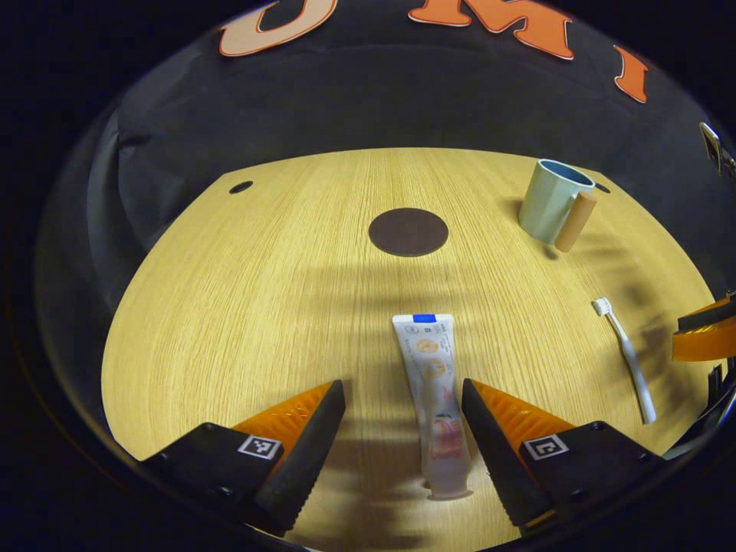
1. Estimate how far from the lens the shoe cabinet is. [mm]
The camera can't see the shoe cabinet from here.
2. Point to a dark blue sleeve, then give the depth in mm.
I can't see the dark blue sleeve here.
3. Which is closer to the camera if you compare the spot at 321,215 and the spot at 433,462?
the spot at 433,462
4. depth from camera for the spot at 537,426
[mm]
75 millimeters
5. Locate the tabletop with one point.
236,307
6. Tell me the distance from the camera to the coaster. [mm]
272 millimeters
